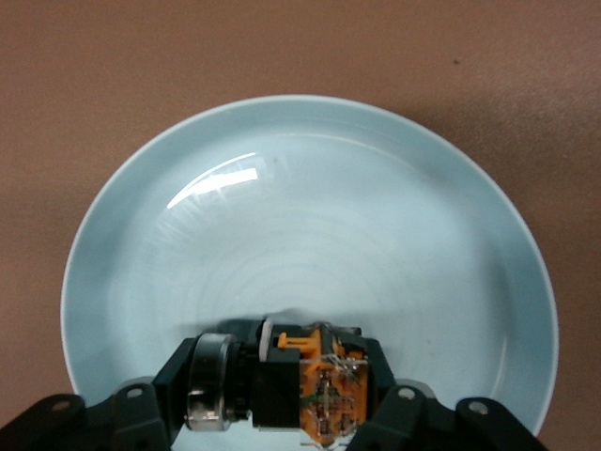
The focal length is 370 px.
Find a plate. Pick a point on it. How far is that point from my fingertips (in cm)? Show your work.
Where the fingertips would meet: pixel (280, 367), depth ≈ 16.4 cm
Plate: pixel (301, 209), depth ≈ 14.2 cm
Ahead = object depth − fingertip depth = 14.2 − 16.4 = -2.2 cm
Right of the fingertips ≈ 1.0 cm
Down from the fingertips ≈ -7.0 cm
Distance = √(ahead² + right² + down²) = √((-2.2)² + 1.0² + (-7.0)²) = 7.4 cm
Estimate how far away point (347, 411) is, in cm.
12.5
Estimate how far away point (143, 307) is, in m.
0.156
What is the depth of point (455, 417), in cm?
10.7
